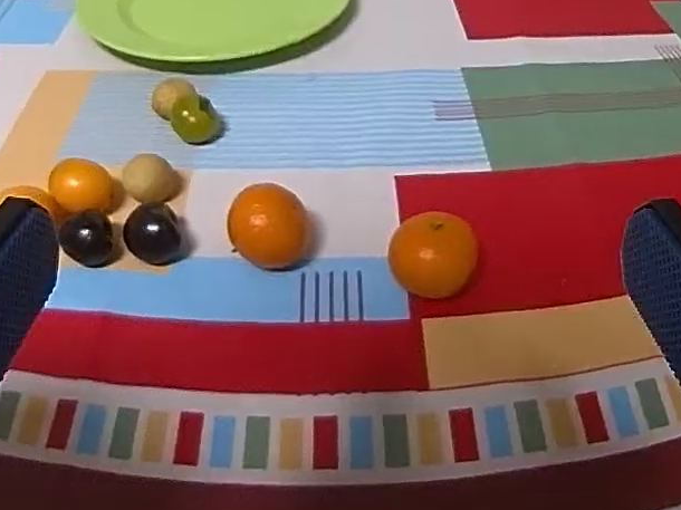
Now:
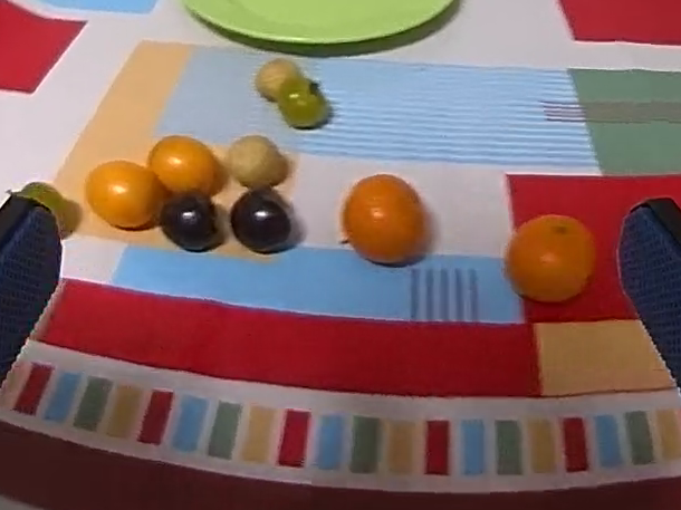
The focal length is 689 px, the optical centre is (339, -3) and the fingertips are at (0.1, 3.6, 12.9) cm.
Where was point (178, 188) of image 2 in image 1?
[74, 208]
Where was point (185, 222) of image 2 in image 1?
[82, 239]
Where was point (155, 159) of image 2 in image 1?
[54, 181]
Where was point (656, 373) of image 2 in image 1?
[548, 362]
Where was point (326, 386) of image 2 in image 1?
[219, 388]
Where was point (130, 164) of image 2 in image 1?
[32, 188]
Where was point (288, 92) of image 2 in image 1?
[180, 109]
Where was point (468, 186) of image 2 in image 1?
[357, 190]
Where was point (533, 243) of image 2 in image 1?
[411, 241]
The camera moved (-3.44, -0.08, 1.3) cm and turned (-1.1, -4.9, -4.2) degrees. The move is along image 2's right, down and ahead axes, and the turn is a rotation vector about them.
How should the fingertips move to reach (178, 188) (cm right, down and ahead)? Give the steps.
Same point in image 1: (74, 208)
Lens distortion: too large to triangulate
Depth by eye ≈ 32.1 cm
Right of the camera ≈ -7.9 cm
Down from the camera ≈ 9.3 cm
Offset = (right, down, depth) - fingertips = (-7.9, 9.3, 32.1) - (0.1, 3.6, 12.9) = (-8.0, 5.7, 19.2) cm
Between the fingers? no
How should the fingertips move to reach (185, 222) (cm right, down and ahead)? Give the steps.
Same point in image 1: (82, 239)
Lens distortion: too large to triangulate
Depth by eye ≈ 29.6 cm
Right of the camera ≈ -7.0 cm
Down from the camera ≈ 10.2 cm
Offset = (right, down, depth) - fingertips = (-7.0, 10.2, 29.6) - (0.1, 3.6, 12.9) = (-7.1, 6.6, 16.7) cm
Between the fingers? no
